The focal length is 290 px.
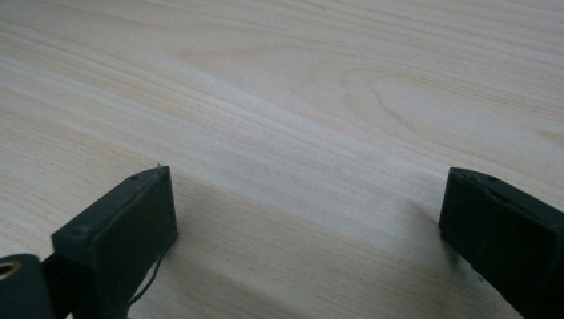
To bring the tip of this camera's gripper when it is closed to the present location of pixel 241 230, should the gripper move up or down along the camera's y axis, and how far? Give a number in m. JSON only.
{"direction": "down", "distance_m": 0.018}

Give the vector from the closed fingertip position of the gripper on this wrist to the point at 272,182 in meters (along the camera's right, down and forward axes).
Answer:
(-0.012, 0.002, -0.005)

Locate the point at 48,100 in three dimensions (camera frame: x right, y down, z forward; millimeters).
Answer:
(-102, -26, 126)

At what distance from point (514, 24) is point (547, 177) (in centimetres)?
8.9

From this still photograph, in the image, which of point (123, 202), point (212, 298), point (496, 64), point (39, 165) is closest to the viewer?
point (123, 202)

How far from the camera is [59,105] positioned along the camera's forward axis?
0.409 feet

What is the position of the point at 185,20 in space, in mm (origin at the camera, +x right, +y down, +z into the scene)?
(-50, -72, 149)

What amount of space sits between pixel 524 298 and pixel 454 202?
0.025m

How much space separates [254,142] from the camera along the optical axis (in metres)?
0.115

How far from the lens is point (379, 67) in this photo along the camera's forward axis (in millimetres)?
134

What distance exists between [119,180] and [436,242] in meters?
0.116

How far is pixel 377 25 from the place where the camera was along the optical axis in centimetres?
14.8

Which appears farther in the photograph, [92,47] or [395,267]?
[92,47]

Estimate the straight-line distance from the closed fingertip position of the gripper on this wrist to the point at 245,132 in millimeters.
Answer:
30

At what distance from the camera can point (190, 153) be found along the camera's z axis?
0.113 metres

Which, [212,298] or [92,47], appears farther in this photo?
[92,47]

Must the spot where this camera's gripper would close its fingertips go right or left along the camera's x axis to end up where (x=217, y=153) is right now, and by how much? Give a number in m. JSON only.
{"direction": "left", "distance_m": 0.034}

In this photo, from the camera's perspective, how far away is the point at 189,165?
4.37 inches

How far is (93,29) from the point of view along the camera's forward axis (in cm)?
14.7

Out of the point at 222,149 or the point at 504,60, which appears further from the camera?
the point at 504,60

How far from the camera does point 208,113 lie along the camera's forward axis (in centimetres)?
12.2

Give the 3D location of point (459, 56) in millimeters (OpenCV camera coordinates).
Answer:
(85, -49, 138)

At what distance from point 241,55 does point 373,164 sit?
0.080 meters

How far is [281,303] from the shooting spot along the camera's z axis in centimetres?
8.9

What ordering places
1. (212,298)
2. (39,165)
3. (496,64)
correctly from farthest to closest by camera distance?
1. (496,64)
2. (39,165)
3. (212,298)

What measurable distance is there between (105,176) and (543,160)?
6.65 inches

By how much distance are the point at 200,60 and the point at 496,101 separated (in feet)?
0.441
